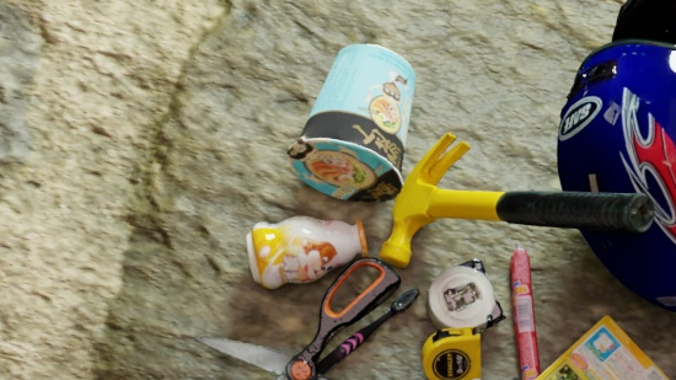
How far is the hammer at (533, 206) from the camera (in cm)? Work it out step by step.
Edges: (379, 249), (655, 207)
True span across the view ≈ 24.1 cm
Span in pixels = √((655 − 379)² + (249 − 207)²) = 279 px
Focal length ≈ 1130 px
Distance = focal length × true span / span in pixels = 1130 × 24.1 / 279 = 97.6 cm
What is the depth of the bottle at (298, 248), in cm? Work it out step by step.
Edges: (247, 259), (366, 238)
True span across the view ≈ 11.1 cm
Span in pixels = √((366 − 247)² + (259 − 238)²) = 121 px
Distance = focal length × true span / span in pixels = 1130 × 11.1 / 121 = 103.7 cm
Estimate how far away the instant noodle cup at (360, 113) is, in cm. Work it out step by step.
Edges: (352, 44), (352, 201)
True span across the view ≈ 14.6 cm
Span in pixels = 201 − 44 = 157 px
Distance = focal length × true span / span in pixels = 1130 × 14.6 / 157 = 105.1 cm
